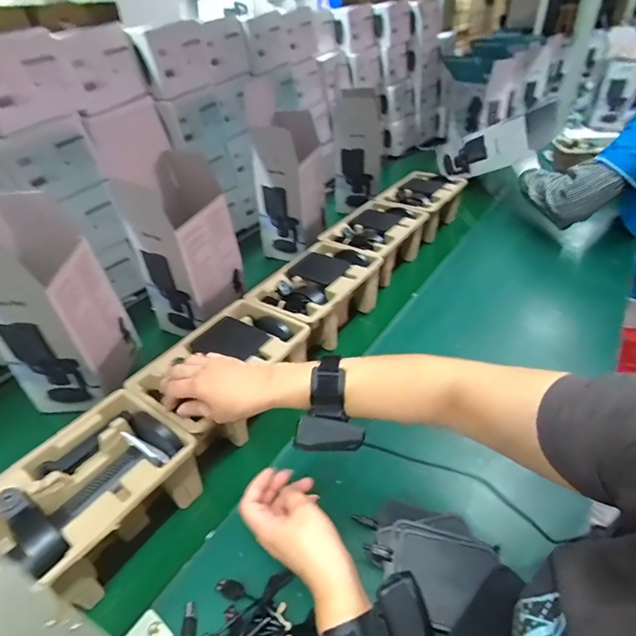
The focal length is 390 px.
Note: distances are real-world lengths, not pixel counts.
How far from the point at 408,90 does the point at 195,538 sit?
5.333 feet

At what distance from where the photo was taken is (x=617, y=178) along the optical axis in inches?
31.39

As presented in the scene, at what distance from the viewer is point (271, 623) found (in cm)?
36.4

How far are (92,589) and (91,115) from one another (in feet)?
2.41

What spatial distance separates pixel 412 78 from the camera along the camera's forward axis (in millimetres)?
1493

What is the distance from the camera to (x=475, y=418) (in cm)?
36.5

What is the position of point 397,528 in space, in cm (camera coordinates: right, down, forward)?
(8.8, 23.1, 43.2)

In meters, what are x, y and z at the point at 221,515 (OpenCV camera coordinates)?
(-0.128, 0.260, 0.519)

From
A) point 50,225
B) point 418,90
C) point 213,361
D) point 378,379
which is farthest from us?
point 418,90

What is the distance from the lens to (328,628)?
0.31 meters

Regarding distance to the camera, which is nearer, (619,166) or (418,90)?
(619,166)

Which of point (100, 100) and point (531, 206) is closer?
point (100, 100)

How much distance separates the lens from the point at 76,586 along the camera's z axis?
393 millimetres

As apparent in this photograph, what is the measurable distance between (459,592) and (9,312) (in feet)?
2.00

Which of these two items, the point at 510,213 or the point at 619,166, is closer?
the point at 619,166

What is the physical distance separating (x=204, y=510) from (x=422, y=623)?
0.31 meters

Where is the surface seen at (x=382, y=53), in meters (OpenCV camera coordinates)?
(0.229, -0.940, 1.393)

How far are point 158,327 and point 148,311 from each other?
3.7 centimetres

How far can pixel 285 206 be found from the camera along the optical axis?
0.87m

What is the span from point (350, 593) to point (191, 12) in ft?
7.30

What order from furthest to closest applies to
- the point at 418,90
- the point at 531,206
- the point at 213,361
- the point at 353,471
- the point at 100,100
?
the point at 418,90 → the point at 531,206 → the point at 100,100 → the point at 353,471 → the point at 213,361

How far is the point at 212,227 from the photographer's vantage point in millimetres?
684

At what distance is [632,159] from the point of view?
753 mm
